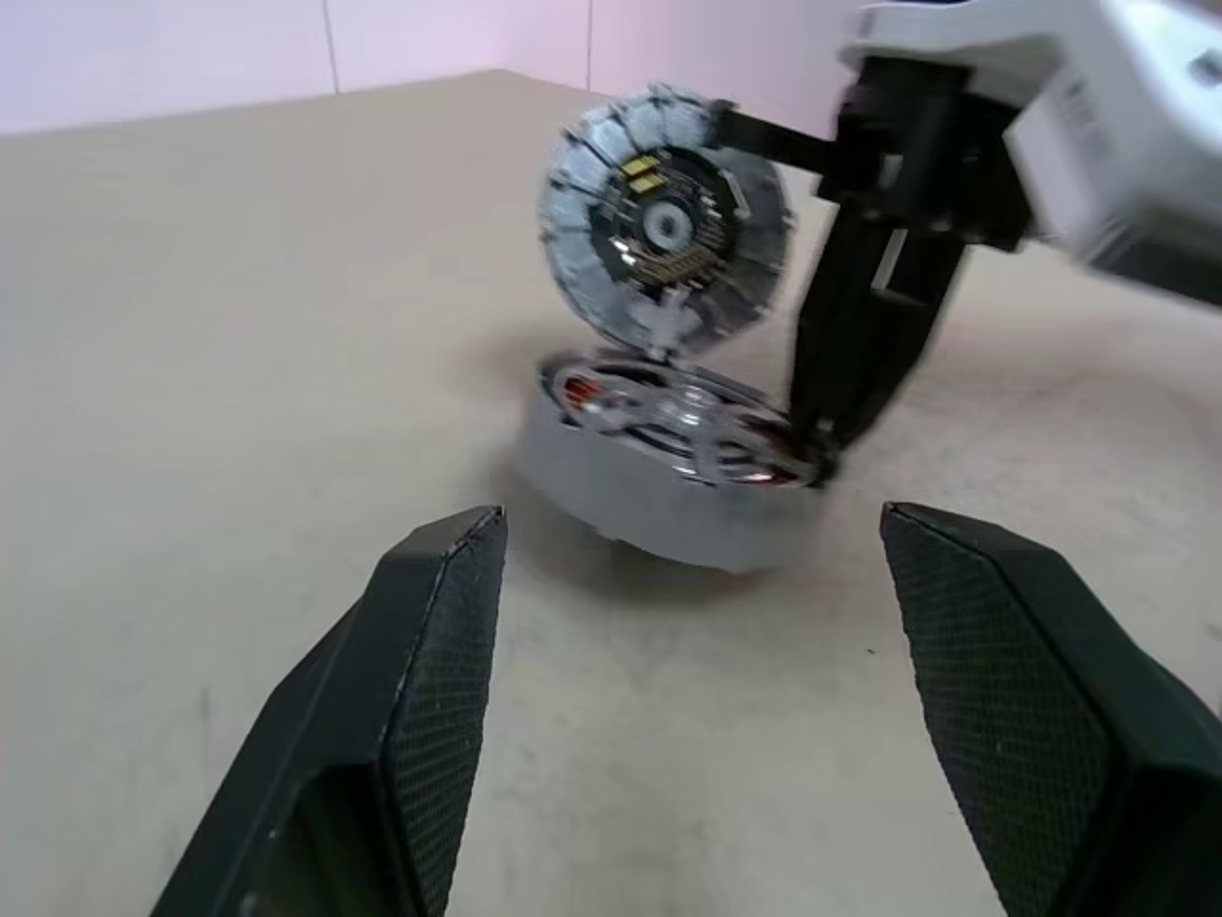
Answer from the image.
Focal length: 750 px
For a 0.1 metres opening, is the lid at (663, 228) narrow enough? yes
